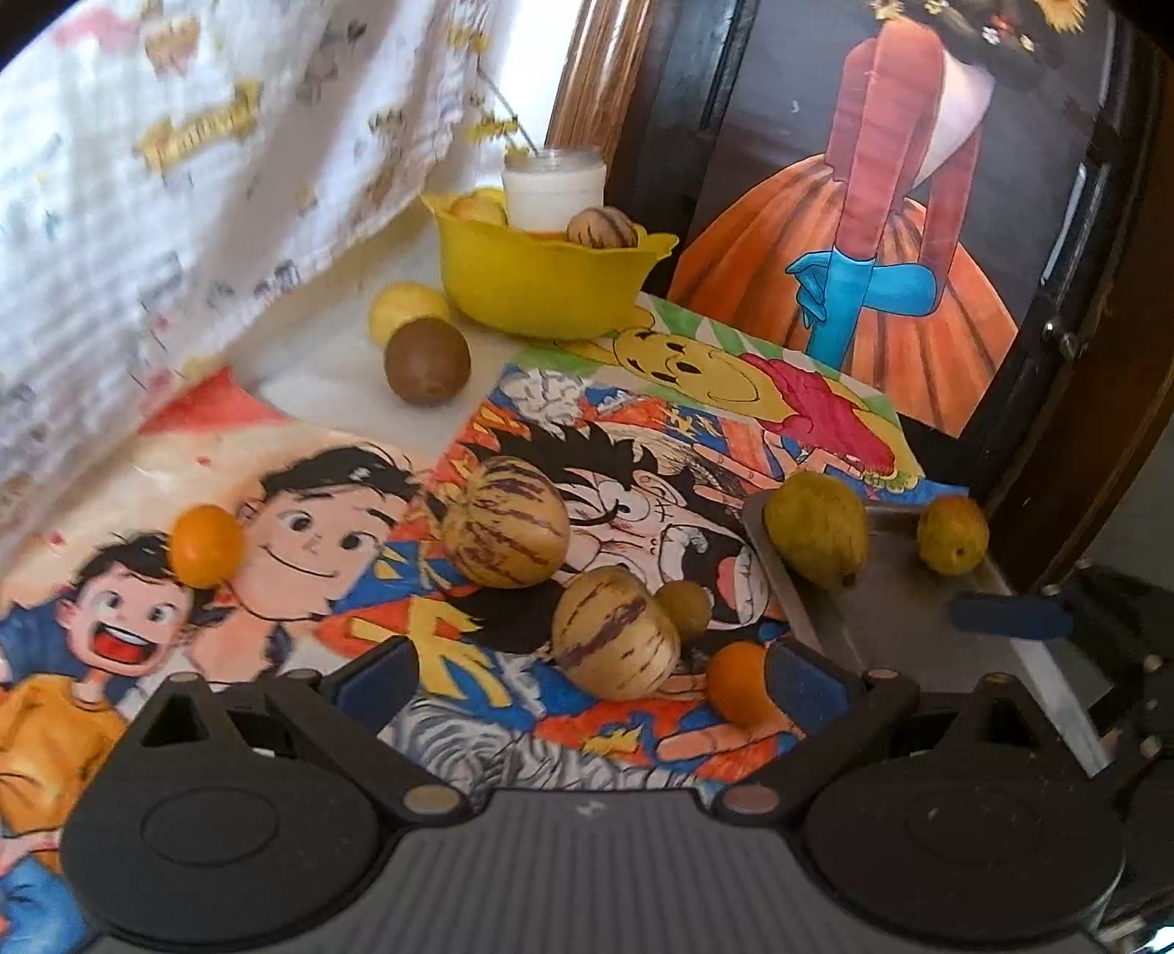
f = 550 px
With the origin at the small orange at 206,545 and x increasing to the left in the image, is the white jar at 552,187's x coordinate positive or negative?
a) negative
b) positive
a

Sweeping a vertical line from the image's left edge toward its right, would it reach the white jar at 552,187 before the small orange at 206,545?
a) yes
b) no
b

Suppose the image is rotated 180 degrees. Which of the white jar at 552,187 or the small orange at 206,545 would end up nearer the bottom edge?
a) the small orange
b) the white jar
b

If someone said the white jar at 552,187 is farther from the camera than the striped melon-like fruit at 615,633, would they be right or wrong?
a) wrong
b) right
b

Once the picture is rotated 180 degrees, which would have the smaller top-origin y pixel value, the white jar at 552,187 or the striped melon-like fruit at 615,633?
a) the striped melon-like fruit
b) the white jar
a

